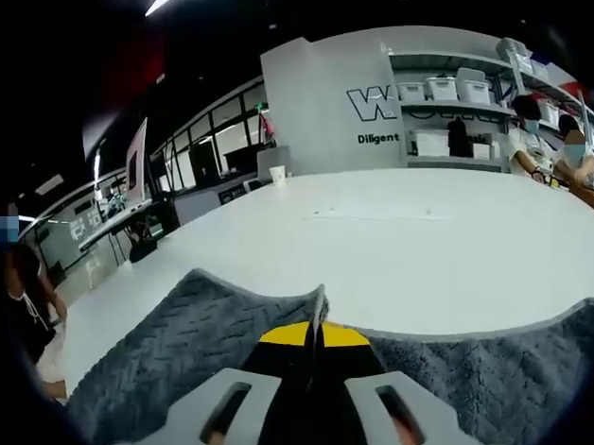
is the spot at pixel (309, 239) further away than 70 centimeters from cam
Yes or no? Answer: no
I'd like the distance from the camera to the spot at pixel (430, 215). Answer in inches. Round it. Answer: 12 inches
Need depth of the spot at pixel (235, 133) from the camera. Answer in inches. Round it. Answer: 149 inches
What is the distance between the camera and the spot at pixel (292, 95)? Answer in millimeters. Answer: 2343 millimeters
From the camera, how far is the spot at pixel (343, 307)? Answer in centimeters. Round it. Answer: 16 centimeters
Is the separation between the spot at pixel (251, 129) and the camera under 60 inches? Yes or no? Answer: no
